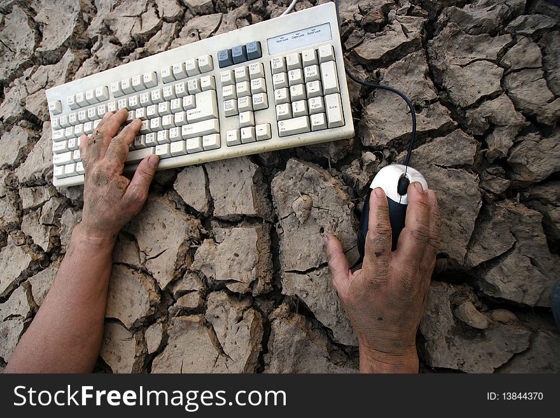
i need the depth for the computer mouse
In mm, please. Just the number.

404

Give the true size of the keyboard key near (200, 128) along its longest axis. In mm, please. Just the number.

47

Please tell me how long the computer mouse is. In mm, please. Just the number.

109

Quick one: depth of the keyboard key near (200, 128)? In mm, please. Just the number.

469

